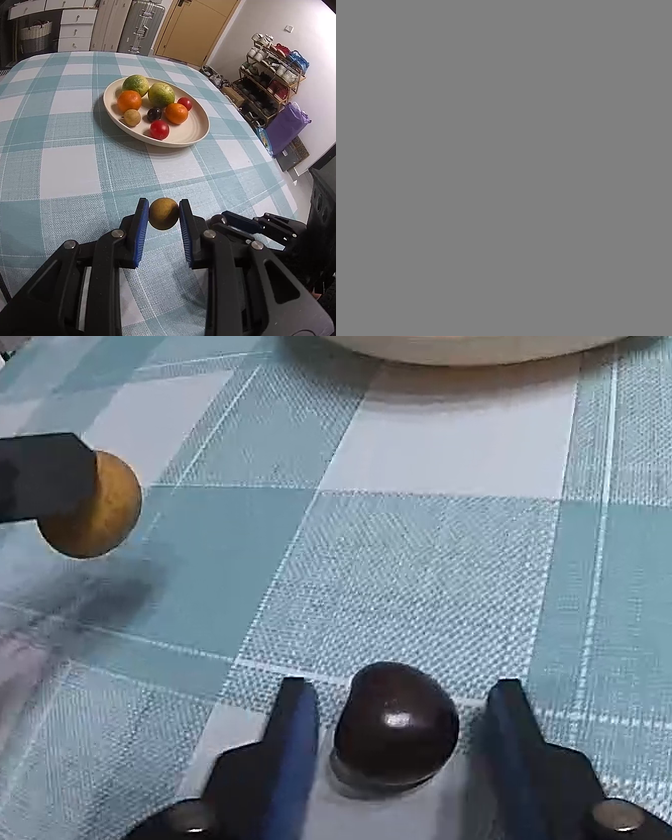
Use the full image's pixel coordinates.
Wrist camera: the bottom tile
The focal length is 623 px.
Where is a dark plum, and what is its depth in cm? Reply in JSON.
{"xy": [397, 727], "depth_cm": 13.3}
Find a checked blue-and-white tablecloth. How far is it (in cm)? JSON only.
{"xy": [671, 557], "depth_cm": 17.0}
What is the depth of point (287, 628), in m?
0.193
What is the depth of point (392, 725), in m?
0.133
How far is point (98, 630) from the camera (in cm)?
21.7
